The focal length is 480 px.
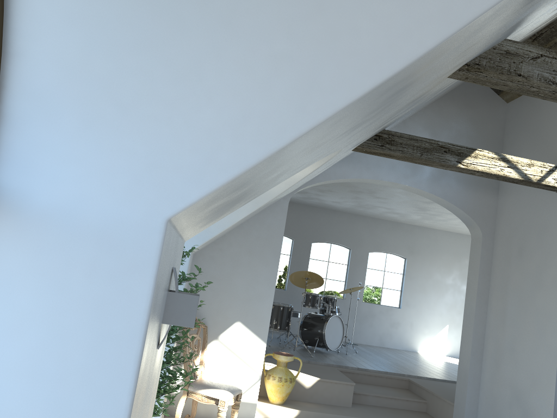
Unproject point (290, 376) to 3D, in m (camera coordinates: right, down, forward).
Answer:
(0.15, 2.08, 5.99)

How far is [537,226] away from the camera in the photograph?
5.49 meters

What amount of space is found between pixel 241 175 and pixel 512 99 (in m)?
6.09

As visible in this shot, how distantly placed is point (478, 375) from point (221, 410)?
3.30 m

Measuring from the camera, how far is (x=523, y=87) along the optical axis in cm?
300

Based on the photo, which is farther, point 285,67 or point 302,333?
point 302,333

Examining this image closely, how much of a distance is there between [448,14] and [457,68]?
1.69m

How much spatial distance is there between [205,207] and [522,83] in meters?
2.31

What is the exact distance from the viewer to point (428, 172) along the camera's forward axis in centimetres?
623

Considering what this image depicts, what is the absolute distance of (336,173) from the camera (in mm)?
6034

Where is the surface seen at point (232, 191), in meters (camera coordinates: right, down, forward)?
(-0.16, -0.06, 1.67)

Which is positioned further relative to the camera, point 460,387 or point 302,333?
point 302,333

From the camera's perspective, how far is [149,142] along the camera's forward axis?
1354 mm

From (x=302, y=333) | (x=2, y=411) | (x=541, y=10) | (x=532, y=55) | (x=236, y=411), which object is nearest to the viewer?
(x=2, y=411)

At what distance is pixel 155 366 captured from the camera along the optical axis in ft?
6.53

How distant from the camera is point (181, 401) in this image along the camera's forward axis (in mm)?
4972

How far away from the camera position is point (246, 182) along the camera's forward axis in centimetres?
166

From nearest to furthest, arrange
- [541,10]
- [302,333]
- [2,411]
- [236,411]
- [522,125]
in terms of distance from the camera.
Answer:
[2,411] < [541,10] < [236,411] < [522,125] < [302,333]

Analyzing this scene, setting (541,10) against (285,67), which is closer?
(285,67)

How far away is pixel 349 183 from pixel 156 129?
701cm

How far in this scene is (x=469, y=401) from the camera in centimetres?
596

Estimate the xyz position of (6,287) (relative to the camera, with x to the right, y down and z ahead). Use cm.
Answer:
(-72, 21, 127)

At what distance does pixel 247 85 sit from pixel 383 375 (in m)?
7.02
